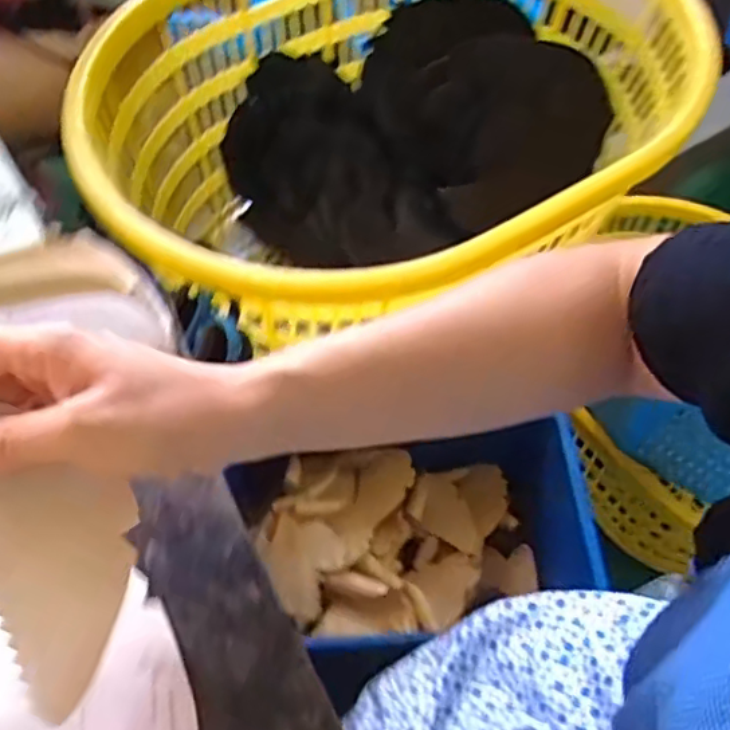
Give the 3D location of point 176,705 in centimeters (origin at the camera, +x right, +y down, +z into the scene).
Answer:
(-9.1, 16.4, 35.7)

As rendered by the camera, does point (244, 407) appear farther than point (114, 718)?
No

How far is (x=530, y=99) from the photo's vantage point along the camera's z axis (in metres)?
0.921

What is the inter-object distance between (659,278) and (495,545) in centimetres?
66.5

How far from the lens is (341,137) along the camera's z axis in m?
0.879

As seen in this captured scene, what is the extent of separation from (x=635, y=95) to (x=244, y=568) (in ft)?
2.275

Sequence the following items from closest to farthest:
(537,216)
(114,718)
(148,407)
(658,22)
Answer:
(148,407) < (114,718) < (537,216) < (658,22)

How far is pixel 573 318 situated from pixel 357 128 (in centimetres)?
59.9

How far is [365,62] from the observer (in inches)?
37.52

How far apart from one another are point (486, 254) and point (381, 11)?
1.581 feet

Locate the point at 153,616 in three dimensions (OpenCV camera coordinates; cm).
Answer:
(-10.9, 12.9, 37.9)

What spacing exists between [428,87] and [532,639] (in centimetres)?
65.9

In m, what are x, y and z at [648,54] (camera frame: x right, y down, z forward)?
(0.293, -0.322, 0.798)

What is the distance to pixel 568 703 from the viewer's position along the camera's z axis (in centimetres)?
46.9

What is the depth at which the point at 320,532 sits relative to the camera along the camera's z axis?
837 mm

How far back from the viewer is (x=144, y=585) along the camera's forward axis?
0.387 meters

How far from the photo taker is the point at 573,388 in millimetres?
393

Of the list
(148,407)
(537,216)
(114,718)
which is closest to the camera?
(148,407)

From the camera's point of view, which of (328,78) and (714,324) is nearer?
(714,324)

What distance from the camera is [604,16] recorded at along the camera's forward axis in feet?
2.900

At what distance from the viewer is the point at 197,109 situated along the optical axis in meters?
0.853

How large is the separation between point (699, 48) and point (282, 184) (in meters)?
0.451

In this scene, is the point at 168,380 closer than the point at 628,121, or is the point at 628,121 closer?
the point at 168,380
